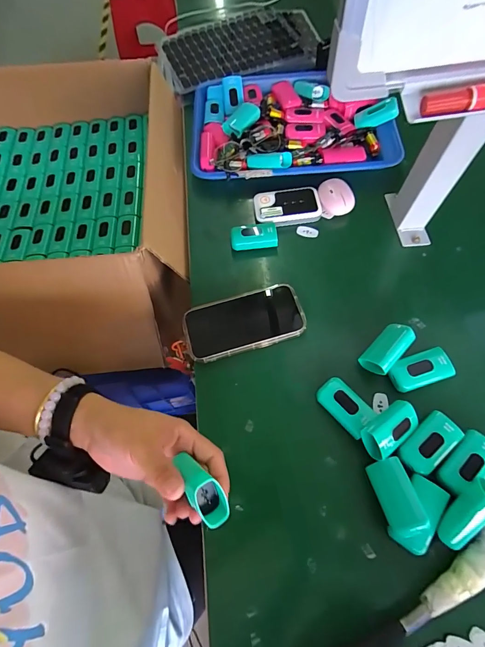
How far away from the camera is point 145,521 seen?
0.41 meters

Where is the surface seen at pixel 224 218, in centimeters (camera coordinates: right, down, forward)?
(-2.9, -16.3, 52.9)

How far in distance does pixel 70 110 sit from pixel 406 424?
833 mm

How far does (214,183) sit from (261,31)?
0.41m

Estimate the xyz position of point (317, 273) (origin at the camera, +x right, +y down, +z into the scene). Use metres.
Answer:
(0.115, -0.077, 0.520)

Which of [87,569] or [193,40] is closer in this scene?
[87,569]

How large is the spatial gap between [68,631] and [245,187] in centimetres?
54.4

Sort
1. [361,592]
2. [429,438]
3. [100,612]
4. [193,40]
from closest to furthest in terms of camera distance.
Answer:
1. [100,612]
2. [361,592]
3. [429,438]
4. [193,40]

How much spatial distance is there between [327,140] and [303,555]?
578mm

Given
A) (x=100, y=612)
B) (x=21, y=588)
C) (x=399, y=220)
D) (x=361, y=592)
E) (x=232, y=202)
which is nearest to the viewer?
(x=21, y=588)

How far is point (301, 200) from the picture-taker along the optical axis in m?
0.51

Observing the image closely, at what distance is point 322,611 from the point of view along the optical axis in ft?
1.03

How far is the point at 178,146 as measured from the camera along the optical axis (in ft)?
1.85

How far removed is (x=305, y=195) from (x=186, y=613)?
595 mm

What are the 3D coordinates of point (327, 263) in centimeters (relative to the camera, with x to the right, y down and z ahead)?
(12.8, -9.1, 51.3)

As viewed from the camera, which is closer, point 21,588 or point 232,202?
point 21,588

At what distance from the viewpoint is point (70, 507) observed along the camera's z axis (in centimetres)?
31.5

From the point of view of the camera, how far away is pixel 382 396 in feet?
1.31

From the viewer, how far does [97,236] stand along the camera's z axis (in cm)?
54.8

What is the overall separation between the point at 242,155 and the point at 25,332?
16.34 inches

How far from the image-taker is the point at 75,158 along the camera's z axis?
24.97 inches

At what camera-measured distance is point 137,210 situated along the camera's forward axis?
0.56 m

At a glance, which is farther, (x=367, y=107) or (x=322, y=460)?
(x=367, y=107)
